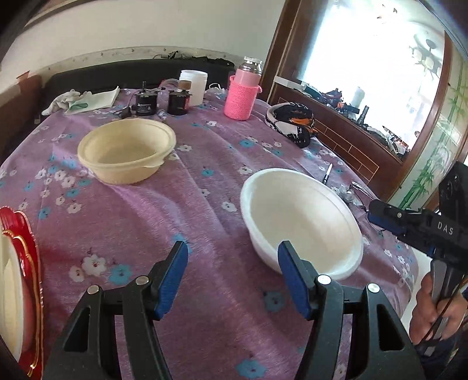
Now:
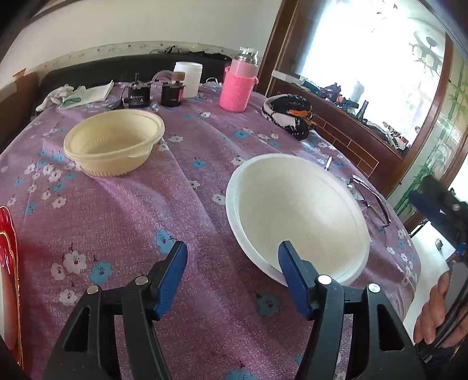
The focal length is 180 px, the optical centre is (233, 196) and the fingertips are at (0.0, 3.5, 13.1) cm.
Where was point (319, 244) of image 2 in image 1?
[319, 247]
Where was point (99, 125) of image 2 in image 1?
[111, 135]
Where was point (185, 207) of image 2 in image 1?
[198, 214]
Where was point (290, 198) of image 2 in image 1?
[293, 205]
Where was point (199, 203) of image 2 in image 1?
[211, 210]
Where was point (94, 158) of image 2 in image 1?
[109, 167]
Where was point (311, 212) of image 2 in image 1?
[312, 218]
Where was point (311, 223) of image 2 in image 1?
[312, 228]
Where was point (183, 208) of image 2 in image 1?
[197, 215]
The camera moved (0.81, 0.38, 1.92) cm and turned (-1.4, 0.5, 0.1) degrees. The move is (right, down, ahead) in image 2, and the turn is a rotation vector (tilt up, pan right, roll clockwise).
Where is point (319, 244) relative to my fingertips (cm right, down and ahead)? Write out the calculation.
In image 1: (319, 247)
Lens distortion: too large to triangulate
Estimated depth: about 17.3 cm
Right of the camera: about 9.3 cm
Down from the camera: about 5.1 cm
From the fingertips = (right, down, depth) - fingertips = (9.3, 5.1, 17.3) - (0.0, 3.5, 13.1) = (9.3, 1.6, 4.2) cm
Between the fingers? no
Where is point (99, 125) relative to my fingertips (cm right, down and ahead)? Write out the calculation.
In image 1: (111, 135)
Lens distortion: too large to triangulate
Estimated depth: about 20.7 cm
Right of the camera: about -21.0 cm
Down from the camera: about -11.1 cm
From the fingertips = (right, down, depth) - fingertips = (-21.0, -11.1, 20.7) - (0.0, 3.5, 13.1) = (-21.0, -14.6, 7.6) cm
Between the fingers? no
